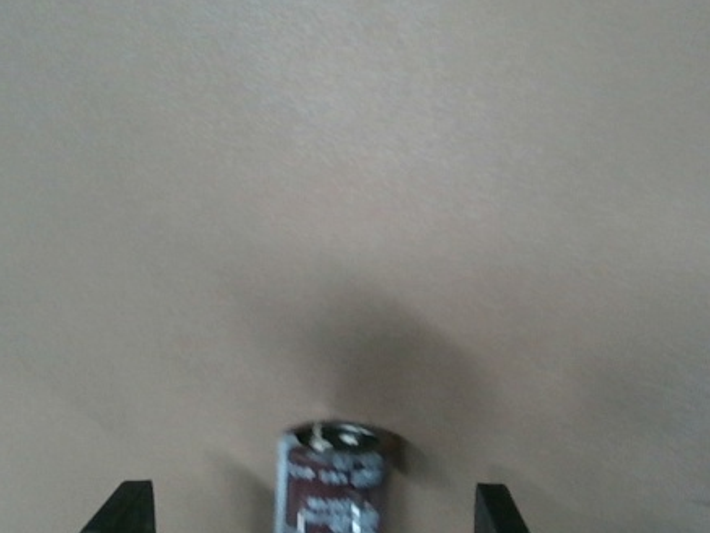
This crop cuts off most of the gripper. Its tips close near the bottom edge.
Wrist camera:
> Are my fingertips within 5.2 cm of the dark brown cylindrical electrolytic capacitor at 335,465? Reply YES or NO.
YES
